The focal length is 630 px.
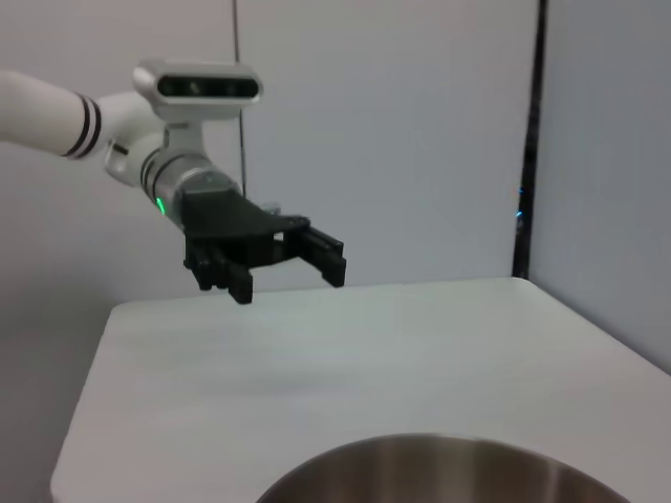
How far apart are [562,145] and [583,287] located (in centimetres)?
19.9

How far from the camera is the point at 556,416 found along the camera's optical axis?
605mm

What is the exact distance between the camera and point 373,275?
94.6 cm

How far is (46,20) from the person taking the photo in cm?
76.4

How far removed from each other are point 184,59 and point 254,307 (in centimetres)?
33.2

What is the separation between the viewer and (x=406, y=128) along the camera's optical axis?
0.897 metres

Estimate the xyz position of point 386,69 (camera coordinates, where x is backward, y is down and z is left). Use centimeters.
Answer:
(-86.8, -25.0, -6.0)

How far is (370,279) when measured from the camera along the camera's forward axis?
946 millimetres

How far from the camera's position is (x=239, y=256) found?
1.419 feet

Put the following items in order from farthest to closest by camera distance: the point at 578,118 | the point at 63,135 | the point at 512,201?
the point at 512,201
the point at 578,118
the point at 63,135

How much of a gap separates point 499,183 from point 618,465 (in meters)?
0.505

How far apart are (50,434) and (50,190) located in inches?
13.79

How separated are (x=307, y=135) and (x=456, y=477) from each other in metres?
0.568

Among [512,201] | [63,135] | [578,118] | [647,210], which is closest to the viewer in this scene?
[63,135]

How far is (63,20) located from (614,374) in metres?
0.753

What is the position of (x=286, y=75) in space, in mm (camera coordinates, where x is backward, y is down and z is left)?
(-840, -234, 74)

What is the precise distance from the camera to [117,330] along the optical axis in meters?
0.776

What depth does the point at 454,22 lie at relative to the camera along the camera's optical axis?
2.857ft

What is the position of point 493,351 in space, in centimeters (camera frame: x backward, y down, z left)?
(-73.6, 11.4, -17.4)

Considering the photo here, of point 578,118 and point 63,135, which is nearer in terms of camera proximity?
point 63,135

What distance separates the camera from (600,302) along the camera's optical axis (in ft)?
2.696

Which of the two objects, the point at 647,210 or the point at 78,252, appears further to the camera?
the point at 78,252
